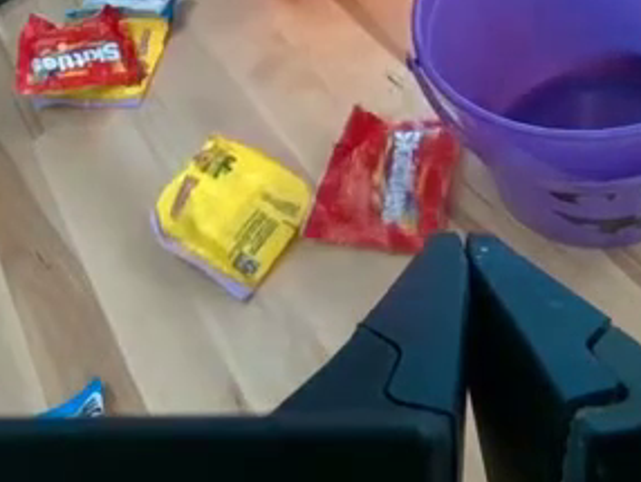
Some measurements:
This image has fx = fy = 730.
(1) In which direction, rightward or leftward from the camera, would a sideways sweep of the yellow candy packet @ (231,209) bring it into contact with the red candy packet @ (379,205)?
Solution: rightward
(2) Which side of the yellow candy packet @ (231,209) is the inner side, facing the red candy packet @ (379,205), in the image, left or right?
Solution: right
